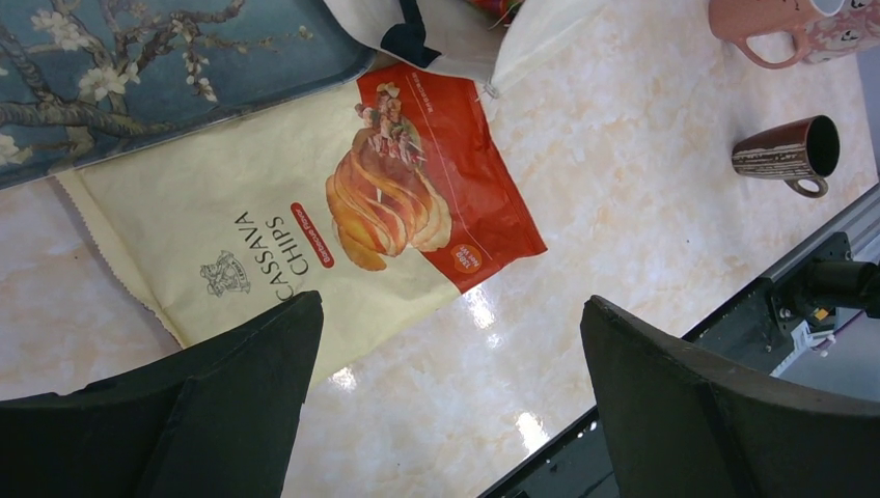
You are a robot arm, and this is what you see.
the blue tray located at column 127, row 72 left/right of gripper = left
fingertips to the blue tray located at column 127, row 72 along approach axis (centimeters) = 18
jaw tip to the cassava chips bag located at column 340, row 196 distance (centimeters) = 20
